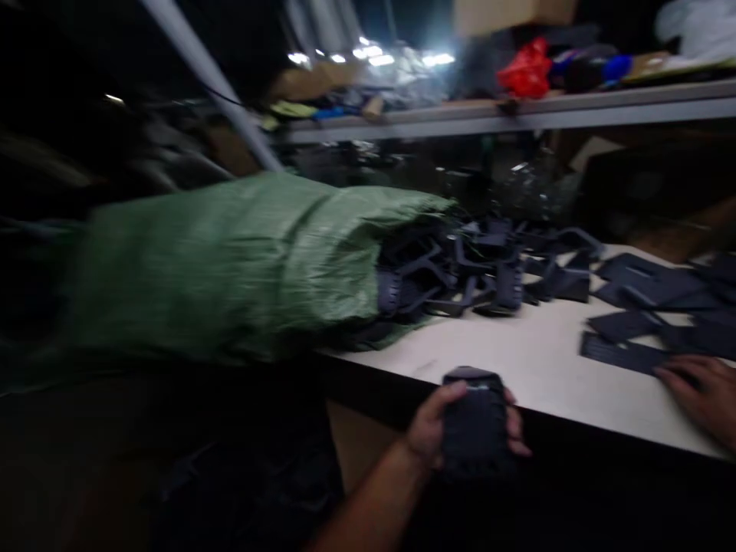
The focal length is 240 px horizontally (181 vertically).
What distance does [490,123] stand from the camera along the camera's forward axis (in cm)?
38.1

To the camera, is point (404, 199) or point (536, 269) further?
point (536, 269)

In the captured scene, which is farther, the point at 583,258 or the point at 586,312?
the point at 583,258

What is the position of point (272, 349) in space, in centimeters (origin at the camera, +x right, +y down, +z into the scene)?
(-15.6, 16.9, 48.3)

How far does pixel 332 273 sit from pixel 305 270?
0.132 feet

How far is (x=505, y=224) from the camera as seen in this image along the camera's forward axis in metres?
0.571

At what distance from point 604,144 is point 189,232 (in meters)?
1.719

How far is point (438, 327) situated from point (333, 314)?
0.232 meters

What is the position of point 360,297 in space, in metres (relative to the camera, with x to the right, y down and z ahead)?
(-0.010, 0.051, 0.446)

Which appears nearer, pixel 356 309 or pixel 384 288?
pixel 356 309

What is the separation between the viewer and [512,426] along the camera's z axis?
0.743 ft

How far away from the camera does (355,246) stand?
0.466m

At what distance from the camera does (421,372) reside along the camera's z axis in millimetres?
435

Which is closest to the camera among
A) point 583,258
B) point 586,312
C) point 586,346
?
point 586,346

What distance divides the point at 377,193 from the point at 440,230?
177mm

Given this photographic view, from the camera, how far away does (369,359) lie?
507mm

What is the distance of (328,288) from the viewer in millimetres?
428

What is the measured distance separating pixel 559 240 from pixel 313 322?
656 mm

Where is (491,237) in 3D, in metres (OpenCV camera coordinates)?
(0.294, -0.124, 0.532)

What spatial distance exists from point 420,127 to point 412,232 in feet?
0.883

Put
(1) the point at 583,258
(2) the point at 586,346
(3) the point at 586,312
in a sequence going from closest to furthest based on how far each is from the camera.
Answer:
(2) the point at 586,346 → (3) the point at 586,312 → (1) the point at 583,258

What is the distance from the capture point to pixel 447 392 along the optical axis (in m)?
0.248

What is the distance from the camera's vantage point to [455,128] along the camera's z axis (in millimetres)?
422
